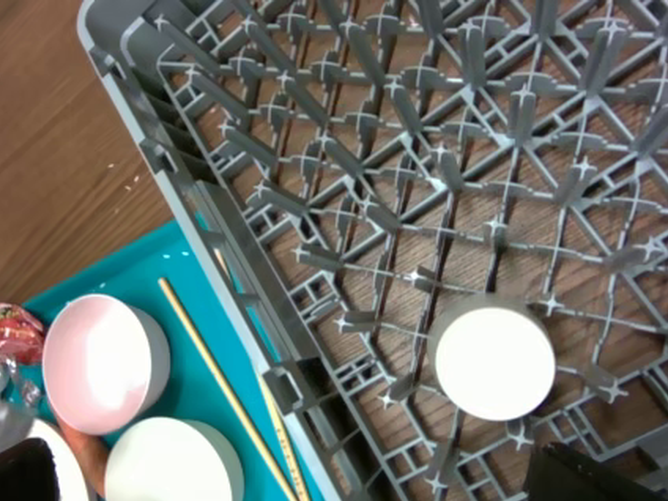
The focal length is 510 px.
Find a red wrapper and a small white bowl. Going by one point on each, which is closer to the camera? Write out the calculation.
Red wrapper: pixel (3, 331), depth ≈ 50.8 cm
Small white bowl: pixel (175, 473), depth ≈ 41.3 cm
Comparison: 41.3 < 50.8
Closer: small white bowl
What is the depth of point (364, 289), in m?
0.396
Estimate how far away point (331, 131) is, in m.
0.414
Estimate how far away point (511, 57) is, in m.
0.354
